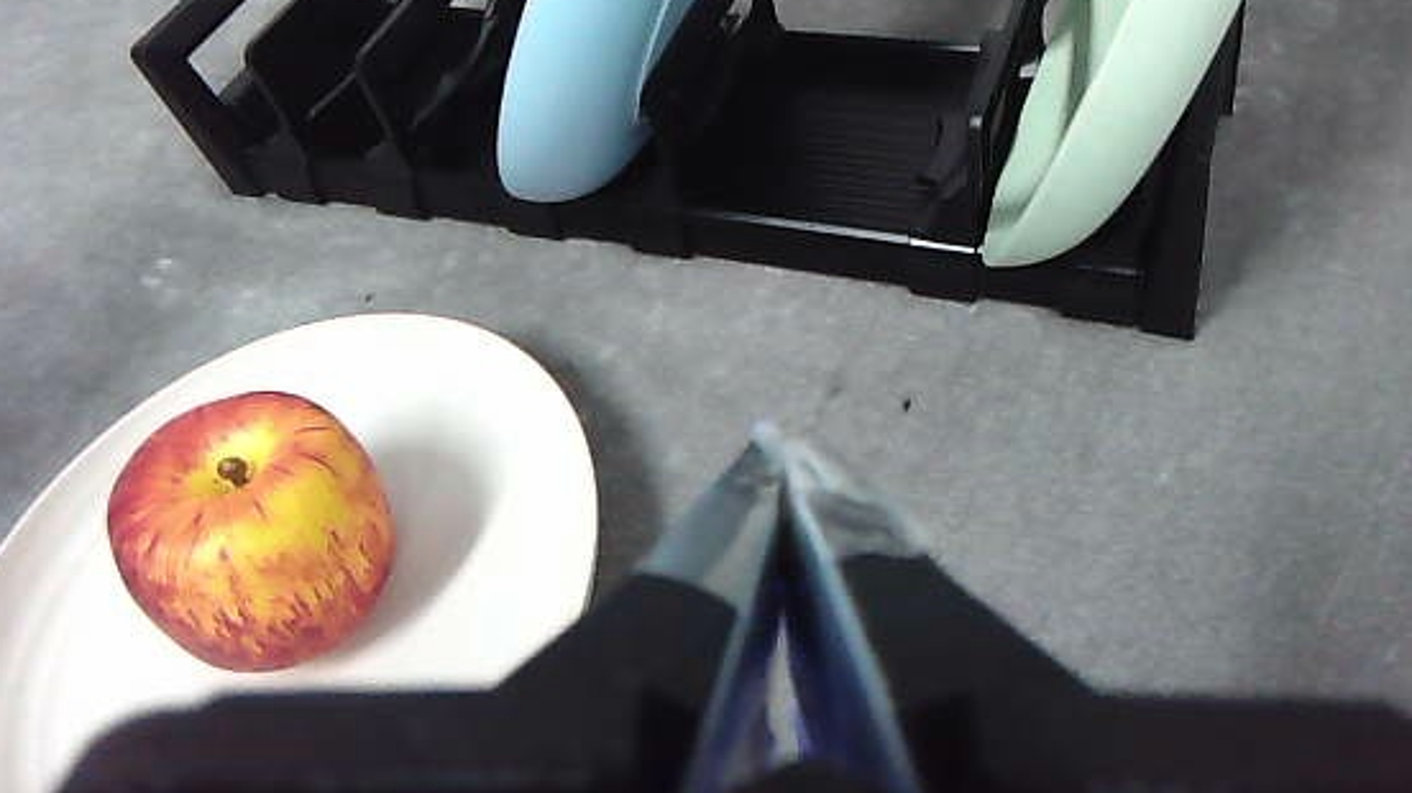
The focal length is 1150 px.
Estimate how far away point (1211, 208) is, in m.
0.395
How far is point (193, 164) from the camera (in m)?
0.529
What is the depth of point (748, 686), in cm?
10.1
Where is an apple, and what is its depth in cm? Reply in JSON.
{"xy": [249, 528], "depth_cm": 29.9}
